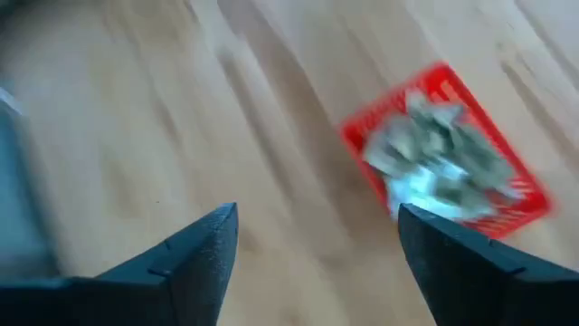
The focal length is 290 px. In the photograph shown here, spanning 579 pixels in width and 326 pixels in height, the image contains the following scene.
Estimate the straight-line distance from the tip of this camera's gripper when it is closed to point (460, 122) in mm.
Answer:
214

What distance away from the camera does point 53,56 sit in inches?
16.45

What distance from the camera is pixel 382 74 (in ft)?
1.04

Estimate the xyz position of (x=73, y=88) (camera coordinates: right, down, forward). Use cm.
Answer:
(-30.6, -10.6, 40.6)

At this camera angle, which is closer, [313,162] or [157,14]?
[313,162]

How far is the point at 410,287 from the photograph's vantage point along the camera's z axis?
11.61 inches

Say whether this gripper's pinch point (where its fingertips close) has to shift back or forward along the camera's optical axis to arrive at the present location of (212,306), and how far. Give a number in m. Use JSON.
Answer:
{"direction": "back", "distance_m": 0.028}

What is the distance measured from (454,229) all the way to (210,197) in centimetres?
30.5

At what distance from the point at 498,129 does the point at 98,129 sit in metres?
0.48

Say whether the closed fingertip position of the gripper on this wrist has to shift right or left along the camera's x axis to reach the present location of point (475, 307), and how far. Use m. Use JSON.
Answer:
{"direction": "right", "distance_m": 0.033}

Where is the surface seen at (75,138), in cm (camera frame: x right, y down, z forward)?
(-29.8, -3.6, 39.9)

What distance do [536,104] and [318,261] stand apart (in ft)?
0.88

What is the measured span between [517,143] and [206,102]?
33.9 cm

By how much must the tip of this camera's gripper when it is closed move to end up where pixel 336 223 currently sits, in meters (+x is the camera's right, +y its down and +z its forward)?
(0.037, 0.045, 0.207)

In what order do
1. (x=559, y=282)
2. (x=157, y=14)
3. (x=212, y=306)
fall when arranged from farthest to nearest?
(x=157, y=14) > (x=212, y=306) > (x=559, y=282)

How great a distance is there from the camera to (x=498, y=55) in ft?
0.96

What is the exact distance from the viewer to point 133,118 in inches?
15.01

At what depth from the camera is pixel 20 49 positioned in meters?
0.43

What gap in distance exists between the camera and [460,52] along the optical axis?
0.30m

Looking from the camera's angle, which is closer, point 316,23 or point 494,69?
point 494,69

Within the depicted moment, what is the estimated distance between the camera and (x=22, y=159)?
1.364 feet

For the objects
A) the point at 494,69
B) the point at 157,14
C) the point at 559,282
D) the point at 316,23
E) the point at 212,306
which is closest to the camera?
the point at 559,282

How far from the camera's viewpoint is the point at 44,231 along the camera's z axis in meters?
0.40

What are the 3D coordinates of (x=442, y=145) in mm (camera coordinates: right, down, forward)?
(141, -18, 274)

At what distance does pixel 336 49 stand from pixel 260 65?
0.09 meters

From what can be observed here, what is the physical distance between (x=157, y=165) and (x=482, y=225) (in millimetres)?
359

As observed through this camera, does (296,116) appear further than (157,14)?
No
